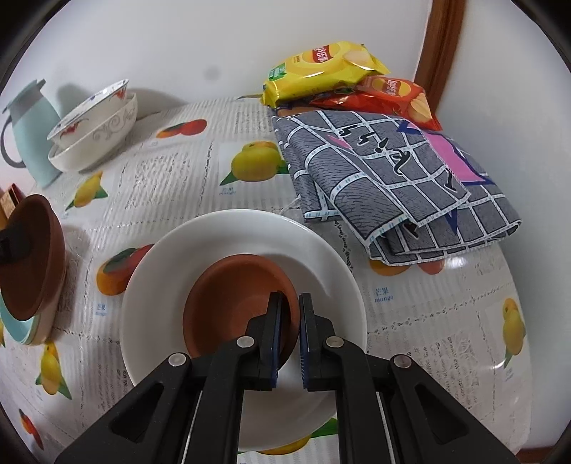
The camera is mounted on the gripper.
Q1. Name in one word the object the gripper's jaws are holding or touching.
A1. Bowl

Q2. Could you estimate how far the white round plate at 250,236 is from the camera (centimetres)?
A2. 12.4

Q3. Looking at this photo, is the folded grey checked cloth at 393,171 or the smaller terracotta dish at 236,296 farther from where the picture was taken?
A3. folded grey checked cloth

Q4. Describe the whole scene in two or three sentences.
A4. A table with a fruit-patterned covering stands against pale walls, with a brown bowl inside a large white dish near black gripper jaws. Behind it are a folded grey patterned cloth and two snack packets, one yellow and one red-orange. On the left are another brown dish, white bowls and a light blue jug.

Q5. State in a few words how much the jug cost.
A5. Can't tell from the photo

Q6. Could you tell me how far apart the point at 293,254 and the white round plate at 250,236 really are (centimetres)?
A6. 2.6

